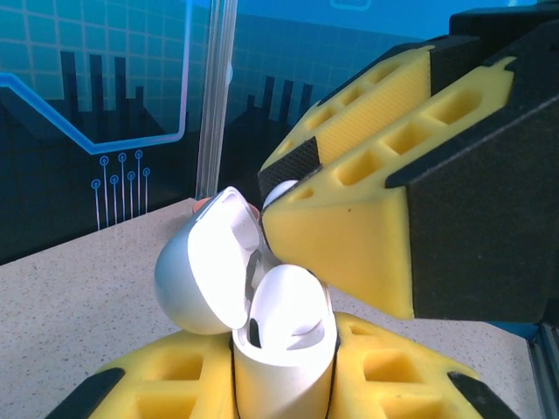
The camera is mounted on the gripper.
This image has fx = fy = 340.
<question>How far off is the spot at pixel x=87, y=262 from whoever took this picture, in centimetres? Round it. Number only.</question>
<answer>52</answer>
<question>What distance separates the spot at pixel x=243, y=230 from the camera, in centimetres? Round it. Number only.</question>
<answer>9</answer>
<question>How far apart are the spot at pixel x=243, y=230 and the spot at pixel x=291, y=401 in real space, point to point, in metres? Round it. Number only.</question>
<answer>0.04</answer>
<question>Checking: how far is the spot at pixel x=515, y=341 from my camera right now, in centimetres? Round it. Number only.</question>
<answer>52</answer>
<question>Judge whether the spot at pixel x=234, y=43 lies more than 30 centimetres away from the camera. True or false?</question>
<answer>True</answer>
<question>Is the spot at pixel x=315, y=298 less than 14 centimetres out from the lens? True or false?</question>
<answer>True</answer>
